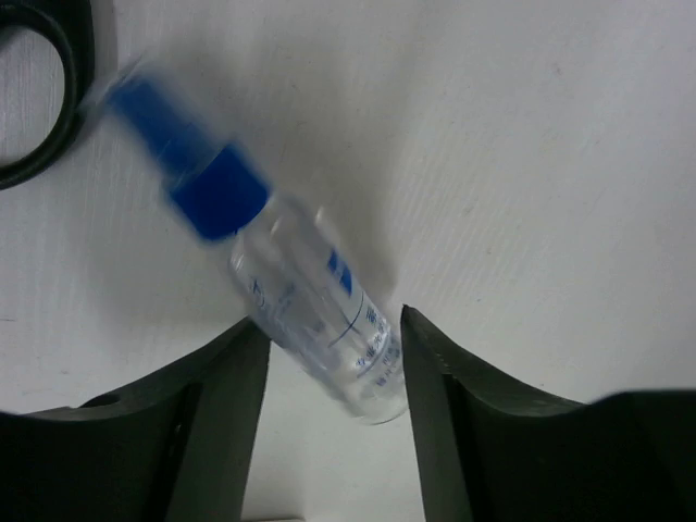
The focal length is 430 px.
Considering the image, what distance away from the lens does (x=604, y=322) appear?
0.210m

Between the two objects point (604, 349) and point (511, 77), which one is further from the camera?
point (604, 349)

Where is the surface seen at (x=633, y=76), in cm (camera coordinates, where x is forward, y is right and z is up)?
(14.1, 9.4, 6.2)

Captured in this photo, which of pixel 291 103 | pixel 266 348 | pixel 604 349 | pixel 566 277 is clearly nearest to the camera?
pixel 291 103

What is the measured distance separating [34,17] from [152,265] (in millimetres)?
67

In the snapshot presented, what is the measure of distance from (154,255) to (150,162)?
2.9 centimetres

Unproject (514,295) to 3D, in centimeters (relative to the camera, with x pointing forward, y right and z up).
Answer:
(18.2, 7.0, -1.3)

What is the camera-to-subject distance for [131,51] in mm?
100

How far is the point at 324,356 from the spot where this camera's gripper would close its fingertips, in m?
0.021

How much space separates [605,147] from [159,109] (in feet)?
0.483

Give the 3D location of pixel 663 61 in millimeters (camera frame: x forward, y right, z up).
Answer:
(142, 105, 68)

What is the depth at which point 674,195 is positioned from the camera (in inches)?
6.95

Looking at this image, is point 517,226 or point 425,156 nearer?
point 425,156

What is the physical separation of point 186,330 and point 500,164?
0.396ft

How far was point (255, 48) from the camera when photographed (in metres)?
0.107

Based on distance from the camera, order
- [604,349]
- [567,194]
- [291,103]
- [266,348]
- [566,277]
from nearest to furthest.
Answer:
[291,103]
[266,348]
[567,194]
[566,277]
[604,349]

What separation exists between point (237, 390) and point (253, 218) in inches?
1.68

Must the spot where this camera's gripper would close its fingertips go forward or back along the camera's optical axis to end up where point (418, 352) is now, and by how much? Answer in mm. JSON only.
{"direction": "back", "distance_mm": 40}

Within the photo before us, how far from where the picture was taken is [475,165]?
0.469 feet

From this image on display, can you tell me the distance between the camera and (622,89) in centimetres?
14.3

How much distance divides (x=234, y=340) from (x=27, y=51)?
3.17 inches

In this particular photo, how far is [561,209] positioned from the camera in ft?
0.537

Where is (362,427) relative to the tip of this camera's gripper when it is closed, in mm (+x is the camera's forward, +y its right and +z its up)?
(52, 11, -58)

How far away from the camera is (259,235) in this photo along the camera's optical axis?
11.2 centimetres

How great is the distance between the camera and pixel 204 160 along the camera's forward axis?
0.100m

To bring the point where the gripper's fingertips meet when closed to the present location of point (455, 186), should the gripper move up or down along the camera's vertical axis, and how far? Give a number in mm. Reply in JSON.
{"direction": "up", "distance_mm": 45}

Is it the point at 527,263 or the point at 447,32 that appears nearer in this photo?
the point at 447,32
